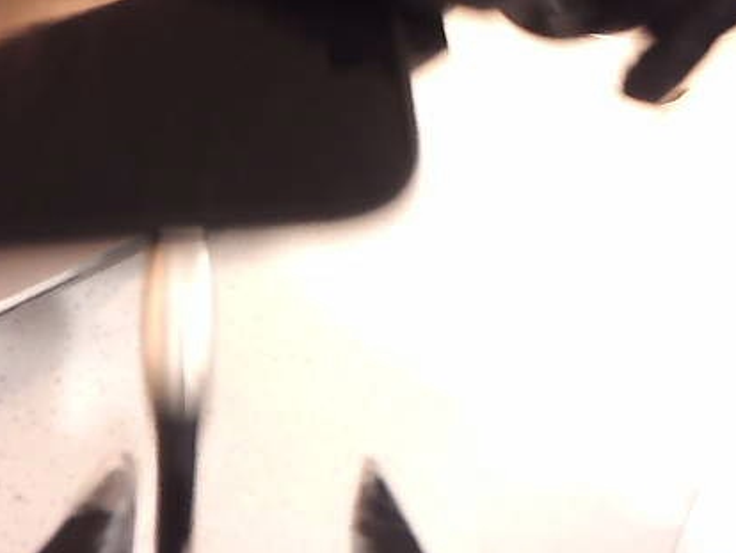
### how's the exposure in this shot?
it's badly overexposed, with much of the right side blown out to white.

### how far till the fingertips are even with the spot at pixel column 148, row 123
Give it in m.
~0.034 meters

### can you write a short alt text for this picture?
a blurry, overexposed close-up from a gripper camera shows a big dark rounded shape above a pale speckled surface.

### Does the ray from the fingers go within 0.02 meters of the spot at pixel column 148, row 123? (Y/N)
N

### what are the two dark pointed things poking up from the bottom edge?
probably the gripper's fingertips

